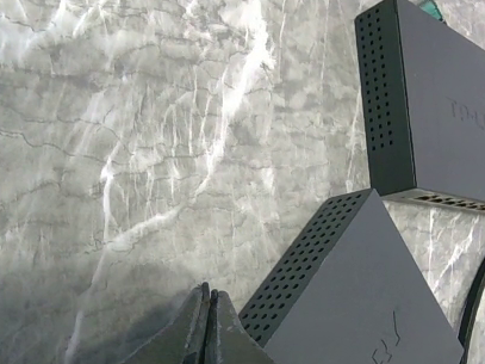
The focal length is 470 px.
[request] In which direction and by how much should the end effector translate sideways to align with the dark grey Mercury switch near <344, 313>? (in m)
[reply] It's 0.048 m right.
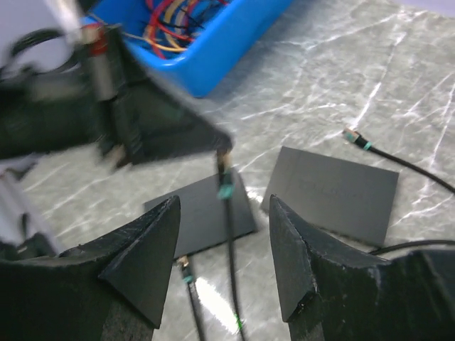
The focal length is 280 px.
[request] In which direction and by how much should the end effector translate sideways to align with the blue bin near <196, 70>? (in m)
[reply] It's 0.055 m left.
